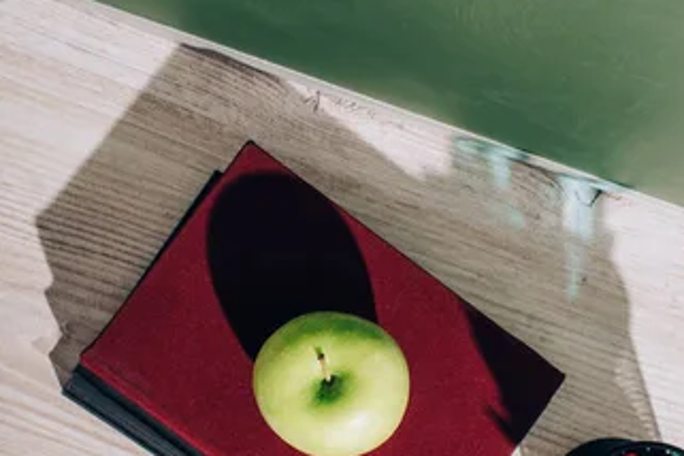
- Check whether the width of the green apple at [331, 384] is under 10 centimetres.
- yes
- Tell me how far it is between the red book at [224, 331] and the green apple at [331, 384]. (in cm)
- 8 centimetres
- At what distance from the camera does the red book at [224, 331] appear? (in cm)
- 93 centimetres
